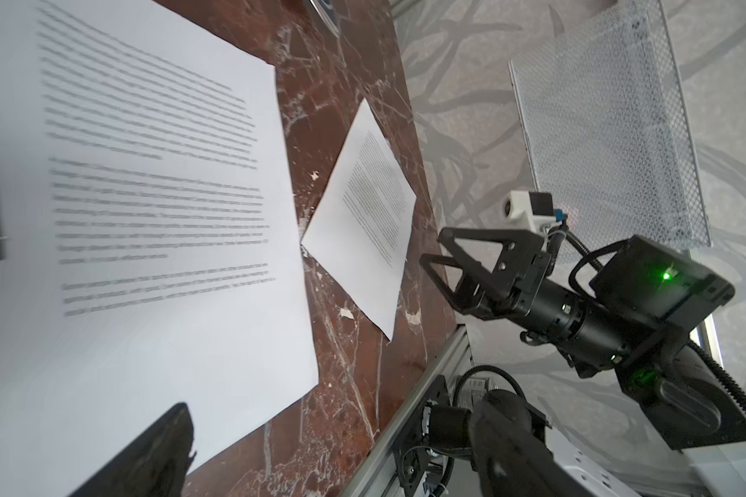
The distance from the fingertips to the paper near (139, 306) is 14.7 cm.
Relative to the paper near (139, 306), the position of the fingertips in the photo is lower.
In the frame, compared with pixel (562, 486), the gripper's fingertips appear higher.
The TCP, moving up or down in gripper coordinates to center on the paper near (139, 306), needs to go 2.1 cm down.
